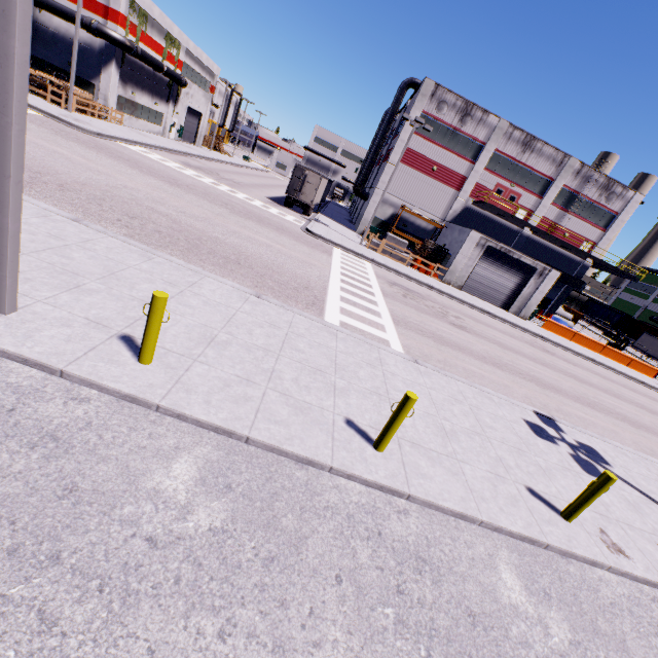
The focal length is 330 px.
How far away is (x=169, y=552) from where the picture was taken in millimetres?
3195

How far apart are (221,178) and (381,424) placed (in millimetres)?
31112

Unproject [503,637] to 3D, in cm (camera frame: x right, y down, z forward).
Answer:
(203, 359, 383)

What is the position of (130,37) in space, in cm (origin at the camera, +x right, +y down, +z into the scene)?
(-1830, -2681, 3027)

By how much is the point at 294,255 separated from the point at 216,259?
5.69 meters

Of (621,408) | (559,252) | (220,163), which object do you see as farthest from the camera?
(220,163)

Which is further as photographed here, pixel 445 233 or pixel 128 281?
pixel 445 233

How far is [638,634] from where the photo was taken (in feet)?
15.3

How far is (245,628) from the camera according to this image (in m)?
2.93

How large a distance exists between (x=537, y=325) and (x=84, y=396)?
3484cm

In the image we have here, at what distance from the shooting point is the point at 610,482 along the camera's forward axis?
18.5 ft

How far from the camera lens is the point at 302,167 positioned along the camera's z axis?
29.8 m

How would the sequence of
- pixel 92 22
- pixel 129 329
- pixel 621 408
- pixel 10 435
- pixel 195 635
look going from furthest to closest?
pixel 92 22 > pixel 621 408 > pixel 129 329 > pixel 10 435 > pixel 195 635

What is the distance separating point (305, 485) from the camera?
453 cm

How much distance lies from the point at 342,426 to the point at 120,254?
6713 mm

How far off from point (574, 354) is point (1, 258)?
32.4m

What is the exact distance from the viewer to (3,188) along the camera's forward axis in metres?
4.08

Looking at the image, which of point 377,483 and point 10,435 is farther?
point 377,483

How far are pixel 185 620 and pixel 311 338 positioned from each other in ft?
19.5

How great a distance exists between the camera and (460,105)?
30750 mm

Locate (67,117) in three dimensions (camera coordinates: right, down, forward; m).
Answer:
(-17.88, -14.44, 22.48)

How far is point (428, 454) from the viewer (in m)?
6.07

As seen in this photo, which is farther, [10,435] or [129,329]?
[129,329]
